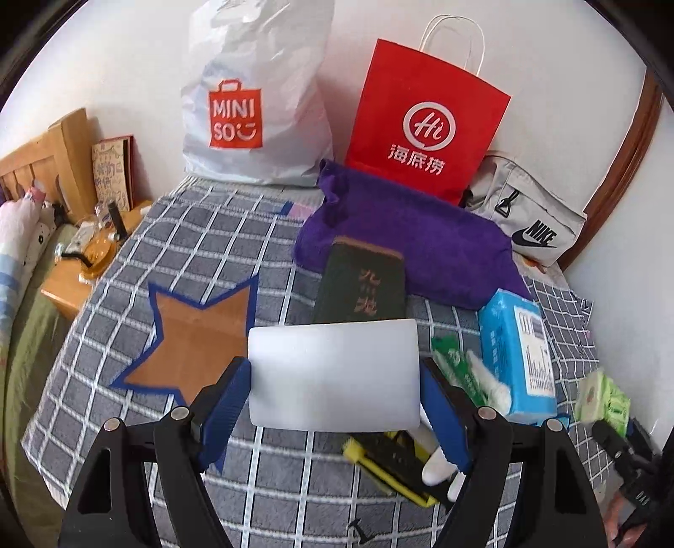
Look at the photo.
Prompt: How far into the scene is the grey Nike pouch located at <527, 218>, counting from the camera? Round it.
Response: 39 centimeters

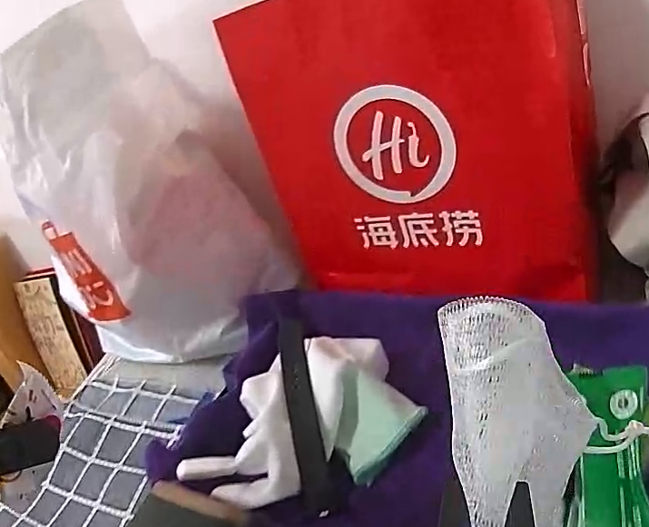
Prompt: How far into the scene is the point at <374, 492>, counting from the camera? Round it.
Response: 32 centimeters

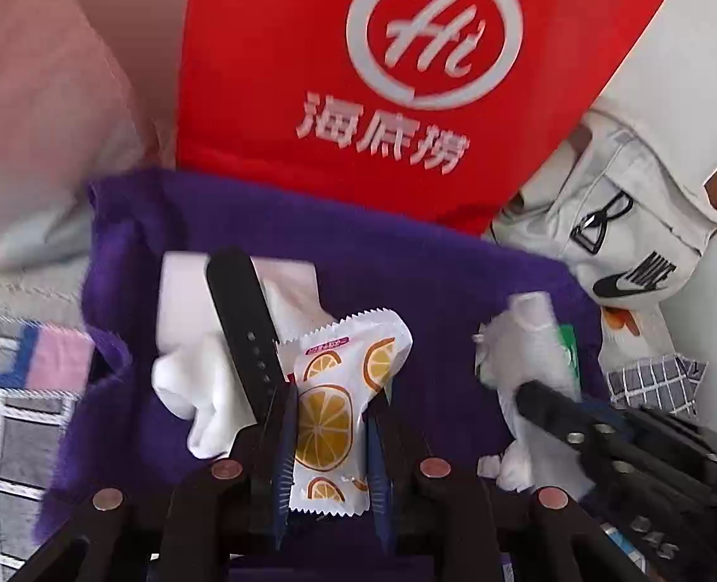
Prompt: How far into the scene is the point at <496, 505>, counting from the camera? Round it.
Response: 7 centimeters

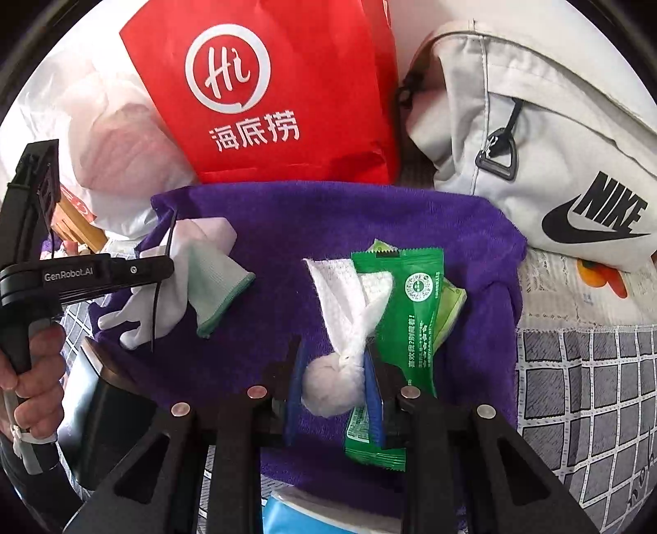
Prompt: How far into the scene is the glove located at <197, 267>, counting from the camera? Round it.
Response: 18 centimeters

